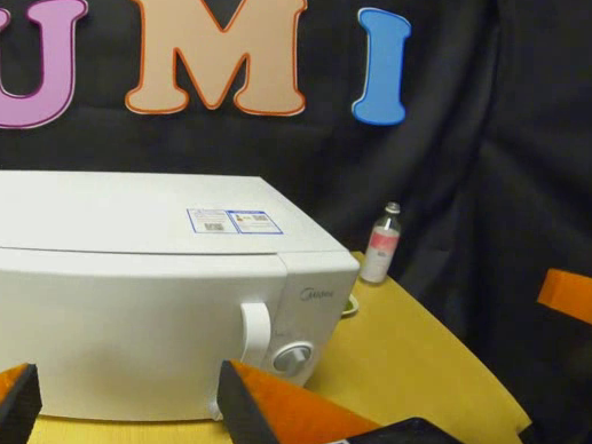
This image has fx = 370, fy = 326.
Which is at less depth: the shut white microwave oven located at 108,306 or the surface at 378,153? Answer: The shut white microwave oven located at 108,306
How long would a straight line from the surface at 103,71 to the surface at 328,37 be? Answer: Approximately 45.9cm
What's the 3D distance the shut white microwave oven located at 108,306 to the surface at 287,120? Answer: Approximately 58.1cm
Guess how far the surface at 145,192 is from the lens. Answer: Approximately 38.0cm
